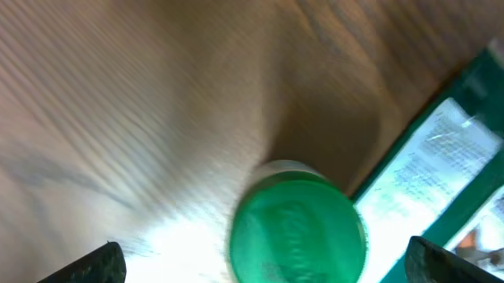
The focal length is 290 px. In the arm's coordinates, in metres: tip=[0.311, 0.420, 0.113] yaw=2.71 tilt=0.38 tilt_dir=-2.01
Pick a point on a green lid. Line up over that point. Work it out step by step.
Green lid: pixel (298, 244)
Going straight down, the gripper lands at: (258, 229)
Error right in the image: about 0.019 m
Error up in the image: about -0.006 m
Image right, in the arm's axes = (cos(yaw), sin(yaw)) = (cos(2.71), sin(2.71)) = (-0.908, 0.418)
Image up, in the arm's axes = (-sin(yaw), cos(yaw)) = (-0.418, -0.908)
Move = error right * image right + error up * image up = 0.019 * (-0.908, 0.418) + (-0.006) * (-0.418, -0.908) = (-0.015, 0.013) m
New position = tip + move = (0.311, 0.420) + (-0.015, 0.013) = (0.296, 0.433) m
Distance to move = sqrt((-0.015)^2 + 0.013^2) = 0.01985 m
Lined up before the move (within 0.02 m)? 0.01985 < 0.02, so yes
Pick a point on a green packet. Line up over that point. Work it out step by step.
Green packet: pixel (445, 192)
Going straight down, the gripper lands at: (258, 229)
Error right in the image: about 0.129 m
Error up in the image: about 0.009 m
Image right, in the arm's axes = (cos(yaw), sin(yaw)) = (cos(2.71), sin(2.71)) = (-0.908, 0.418)
Image up, in the arm's axes = (-sin(yaw), cos(yaw)) = (-0.418, -0.908)
Move = error right * image right + error up * image up = 0.129 * (-0.908, 0.418) + 0.009 * (-0.418, -0.908) = (-0.121, 0.046) m
New position = tip + move = (0.311, 0.420) + (-0.121, 0.046) = (0.190, 0.466) m
Distance to move = sqrt((-0.121)^2 + 0.046^2) = 0.129 m
Lined up before the move (within 0.02 m)? 0.129 >= 0.02, so no
